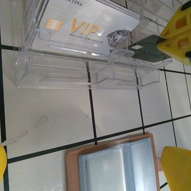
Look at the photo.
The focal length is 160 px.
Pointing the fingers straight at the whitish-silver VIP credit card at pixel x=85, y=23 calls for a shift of 2 mm right and 68 mm up.
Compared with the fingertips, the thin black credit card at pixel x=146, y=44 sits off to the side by 70 mm right.
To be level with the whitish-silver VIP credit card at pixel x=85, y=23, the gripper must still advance 73 mm.
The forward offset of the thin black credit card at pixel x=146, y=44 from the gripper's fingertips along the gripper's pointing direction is 112 mm.
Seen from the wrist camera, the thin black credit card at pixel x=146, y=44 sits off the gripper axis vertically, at 47 mm up.
